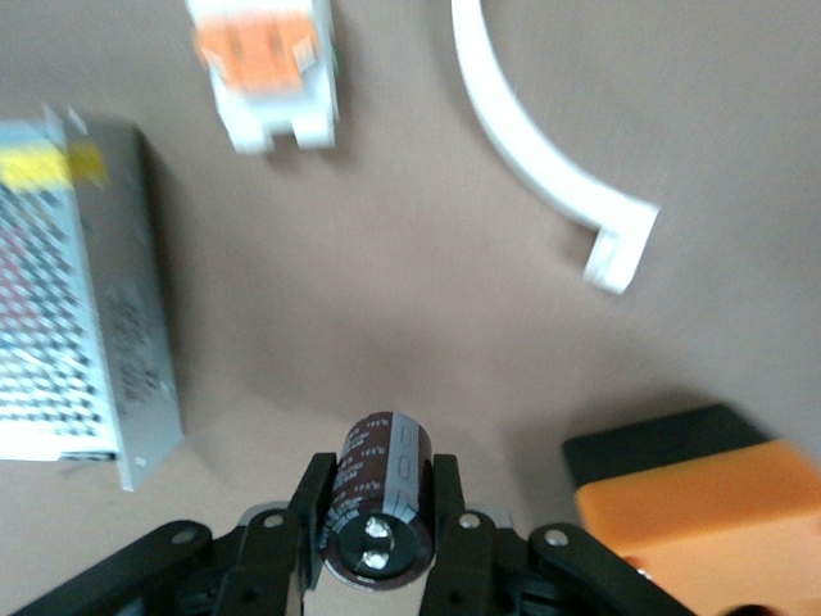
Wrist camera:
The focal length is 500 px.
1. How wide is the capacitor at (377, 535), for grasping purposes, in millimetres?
26 mm
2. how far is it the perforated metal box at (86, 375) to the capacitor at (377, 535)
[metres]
0.112 m
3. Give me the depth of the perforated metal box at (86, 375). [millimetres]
162 mm
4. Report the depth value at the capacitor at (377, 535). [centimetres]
12.4 cm
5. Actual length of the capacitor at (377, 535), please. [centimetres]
5.0 cm
